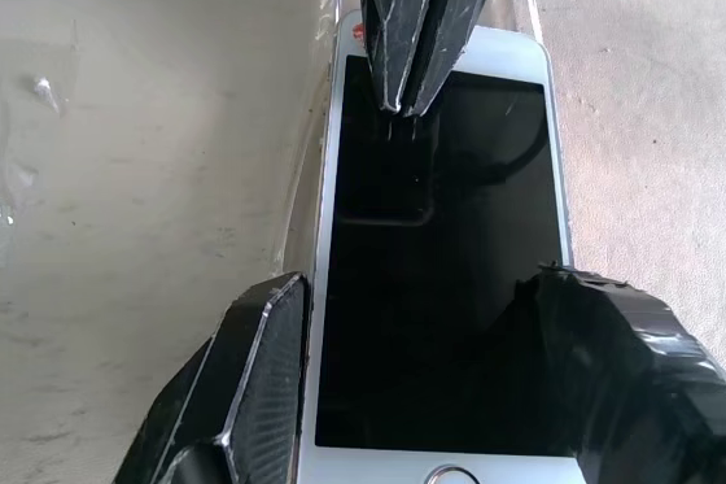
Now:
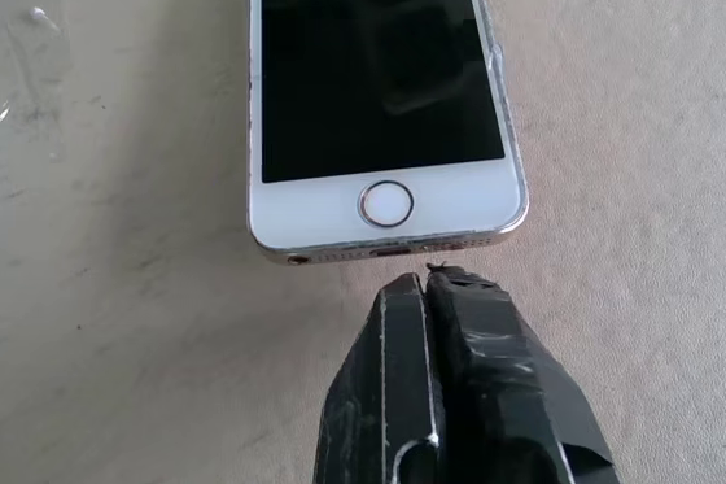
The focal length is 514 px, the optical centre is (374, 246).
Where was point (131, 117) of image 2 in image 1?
[102, 245]
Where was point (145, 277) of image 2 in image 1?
[43, 457]
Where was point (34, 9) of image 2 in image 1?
[39, 80]
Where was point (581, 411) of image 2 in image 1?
on the gripper
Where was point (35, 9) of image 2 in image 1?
[41, 81]
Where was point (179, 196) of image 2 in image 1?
[122, 365]
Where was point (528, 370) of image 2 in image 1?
on the gripper
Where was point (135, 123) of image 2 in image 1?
[103, 255]
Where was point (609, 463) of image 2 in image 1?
on the gripper
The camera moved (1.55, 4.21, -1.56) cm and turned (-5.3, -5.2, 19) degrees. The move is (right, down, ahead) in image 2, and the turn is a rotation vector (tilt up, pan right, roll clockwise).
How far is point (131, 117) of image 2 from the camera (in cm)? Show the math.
Same point in image 1: (102, 245)
Lens distortion: small
With the camera's turn undone = (102, 245) rotated by (5.3, 5.2, -19) degrees = (165, 277)
Disparity in y = 277 - 117 = 160 px
Pixels from centre = 277 - 246 = 31 px
Depth = (focal length * move down - pixels from centre * move ahead) / disparity = (514 * 4.21 - 31 * (-1.56)) / 160 = (2163.94 - (-48.36)) / 160 = 2212.3 / 160 = 13.8 cm
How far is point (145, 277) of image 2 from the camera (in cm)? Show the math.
Same point in image 1: (43, 457)
Lens distortion: small
With the camera's turn undone = (43, 457) rotated by (5.3, 5.2, -19) degrees = (186, 476)
Disparity in y = 476 - 277 = 199 px
Pixels from centre = 476 - 246 = 230 px
Depth = (focal length * move down - pixels from centre * move ahead) / disparity = (514 * 4.21 - 230 * (-1.56)) / 199 = (2163.94 - (-358.8)) / 199 = 2522.74 / 199 = 12.7 cm
